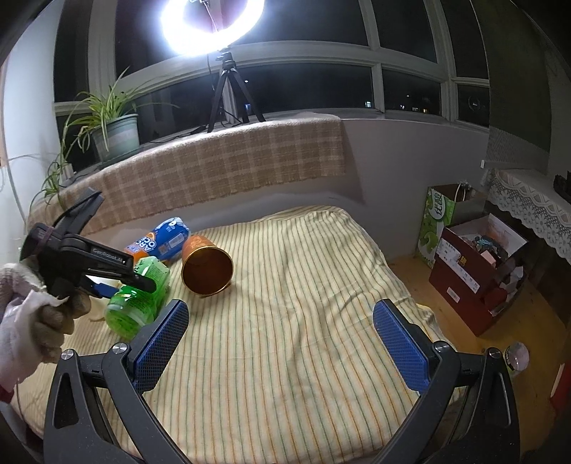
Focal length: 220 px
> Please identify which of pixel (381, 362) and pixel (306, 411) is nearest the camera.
pixel (306, 411)
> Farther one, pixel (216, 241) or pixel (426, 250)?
pixel (426, 250)
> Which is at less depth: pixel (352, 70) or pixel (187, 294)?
pixel (187, 294)
